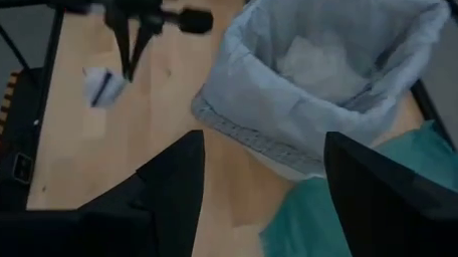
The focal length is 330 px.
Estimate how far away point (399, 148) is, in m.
0.572
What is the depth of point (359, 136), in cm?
31.0
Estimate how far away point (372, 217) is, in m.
0.073
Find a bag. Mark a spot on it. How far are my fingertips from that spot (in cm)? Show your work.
Where the fingertips would meet: pixel (261, 144), depth: about 10.9 cm
Bag: pixel (341, 0), depth: about 44.6 cm
Ahead = object depth - fingertip depth = 44.6 - 10.9 = 33.7 cm
Right of the fingertips: about 14.3 cm
Down from the fingertips: about -13.9 cm
Straight-line distance = sqrt(ahead^2 + right^2 + down^2) = sqrt(33.7^2 + 14.3^2 + (-13.9)^2) = 39.2 cm
